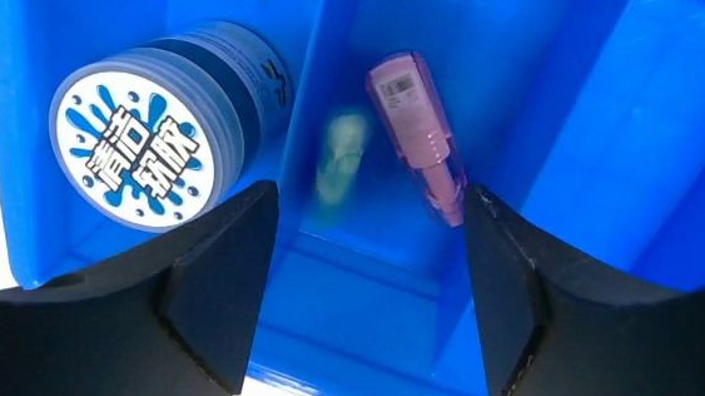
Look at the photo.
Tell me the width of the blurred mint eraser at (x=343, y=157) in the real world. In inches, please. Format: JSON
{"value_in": 0.7}
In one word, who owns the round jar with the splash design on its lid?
Unknown
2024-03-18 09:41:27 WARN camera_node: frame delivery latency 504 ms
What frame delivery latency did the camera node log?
The camera node logged a frame delivery latency of 504 ms.
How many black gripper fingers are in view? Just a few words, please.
Two black fingers
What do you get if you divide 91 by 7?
Dividing 91 by 7 gives 13.
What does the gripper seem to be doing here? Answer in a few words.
Picking or placing items in a bin
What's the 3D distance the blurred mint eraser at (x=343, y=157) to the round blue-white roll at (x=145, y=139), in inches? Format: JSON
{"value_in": 3.3}
